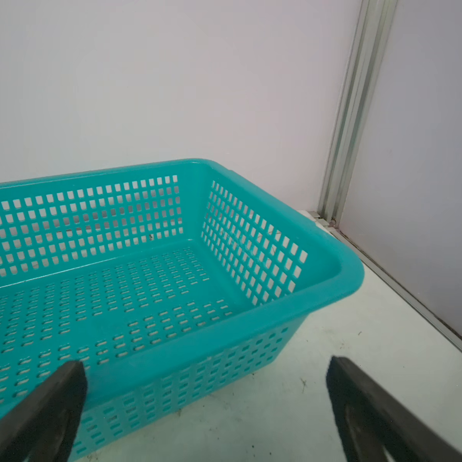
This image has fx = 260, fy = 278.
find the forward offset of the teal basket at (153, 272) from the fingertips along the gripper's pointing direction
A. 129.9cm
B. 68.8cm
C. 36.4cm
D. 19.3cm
D
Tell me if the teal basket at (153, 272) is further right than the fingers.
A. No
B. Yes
A
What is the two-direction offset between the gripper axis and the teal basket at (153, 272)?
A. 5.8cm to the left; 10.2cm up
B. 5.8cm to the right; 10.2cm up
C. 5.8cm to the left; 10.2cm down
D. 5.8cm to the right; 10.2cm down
C
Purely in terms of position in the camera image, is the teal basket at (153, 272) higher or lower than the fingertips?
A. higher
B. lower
A
